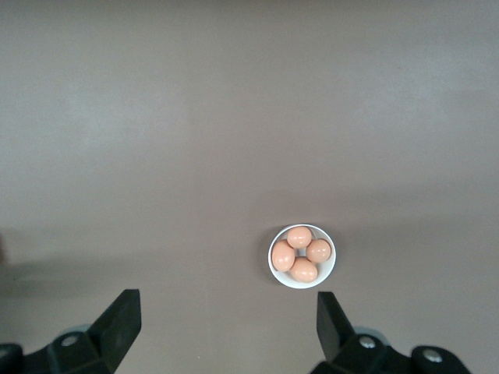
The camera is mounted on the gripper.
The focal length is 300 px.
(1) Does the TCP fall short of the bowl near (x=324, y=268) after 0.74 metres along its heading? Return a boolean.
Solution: false
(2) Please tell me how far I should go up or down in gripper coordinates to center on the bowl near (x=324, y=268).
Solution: down 0.125 metres
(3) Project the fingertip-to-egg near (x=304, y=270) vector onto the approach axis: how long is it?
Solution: roughly 0.344 metres
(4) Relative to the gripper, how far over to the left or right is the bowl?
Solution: right 0.144 metres
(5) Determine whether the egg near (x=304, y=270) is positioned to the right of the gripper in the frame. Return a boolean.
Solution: true
